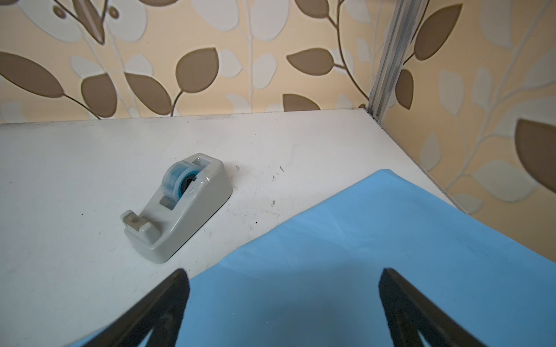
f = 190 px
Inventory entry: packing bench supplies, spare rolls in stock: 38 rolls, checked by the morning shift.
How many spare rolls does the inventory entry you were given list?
38 rolls

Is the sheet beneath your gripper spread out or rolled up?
Spread out

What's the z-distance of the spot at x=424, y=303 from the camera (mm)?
72

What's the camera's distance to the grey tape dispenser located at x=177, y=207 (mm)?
205

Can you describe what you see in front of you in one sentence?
A grey tape dispenser with a blue roll sits on a white surface next to a light blue sheet, with leaf-patterned panels behind and my two dark gripper fingers at the bottom.

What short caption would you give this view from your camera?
Tape dispenser beside a blue sheet

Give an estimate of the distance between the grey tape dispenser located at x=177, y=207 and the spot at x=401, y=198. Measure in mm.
281

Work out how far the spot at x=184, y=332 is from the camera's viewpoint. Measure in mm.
157

